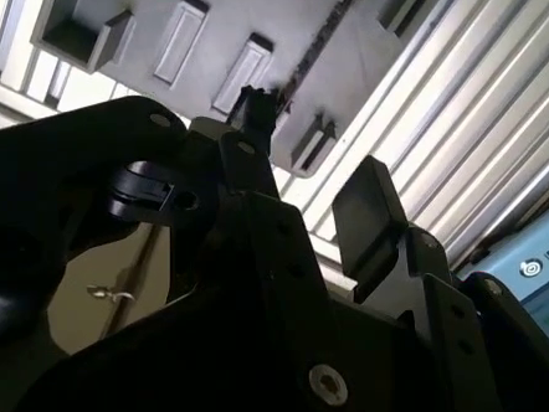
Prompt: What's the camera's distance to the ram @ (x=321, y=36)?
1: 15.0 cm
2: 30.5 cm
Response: 2

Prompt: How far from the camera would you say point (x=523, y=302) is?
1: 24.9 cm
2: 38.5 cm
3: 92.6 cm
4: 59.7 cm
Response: 2

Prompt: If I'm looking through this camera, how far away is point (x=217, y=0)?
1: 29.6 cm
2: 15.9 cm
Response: 1

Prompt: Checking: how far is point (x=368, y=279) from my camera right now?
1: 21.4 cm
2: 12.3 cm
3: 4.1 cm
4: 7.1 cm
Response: 2

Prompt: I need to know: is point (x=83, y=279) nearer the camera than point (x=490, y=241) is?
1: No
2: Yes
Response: 1

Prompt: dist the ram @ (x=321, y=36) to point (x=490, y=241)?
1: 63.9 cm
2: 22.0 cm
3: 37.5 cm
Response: 2

